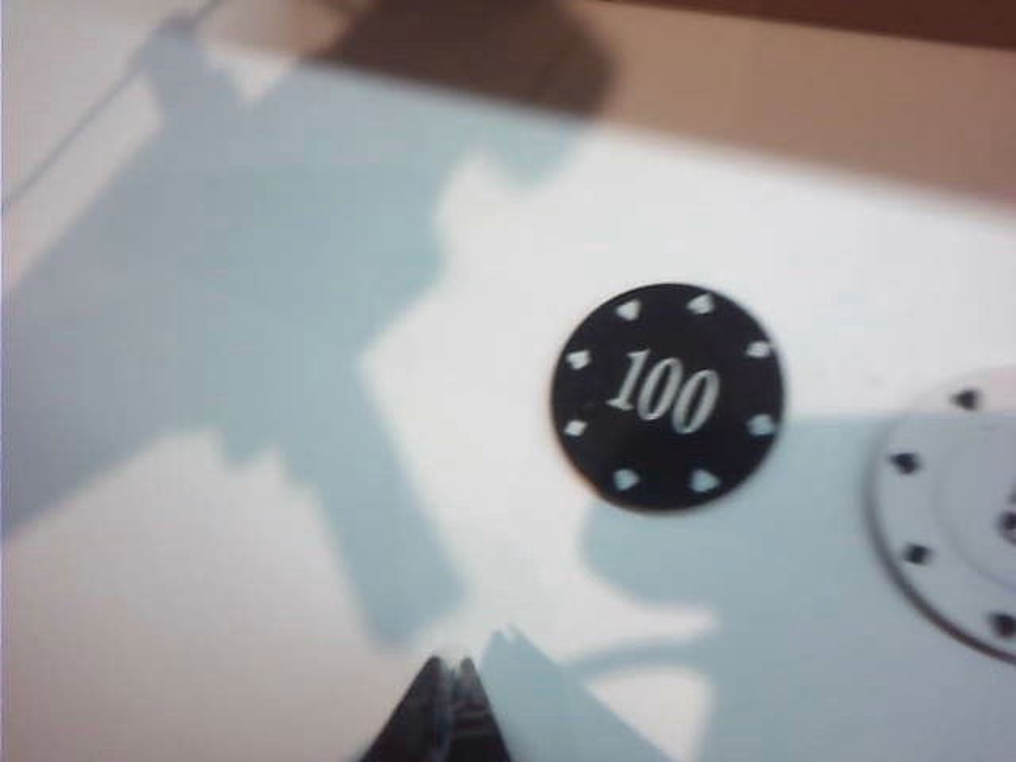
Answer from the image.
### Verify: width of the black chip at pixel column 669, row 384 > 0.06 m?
no

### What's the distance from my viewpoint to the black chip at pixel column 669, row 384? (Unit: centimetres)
~12.1 cm

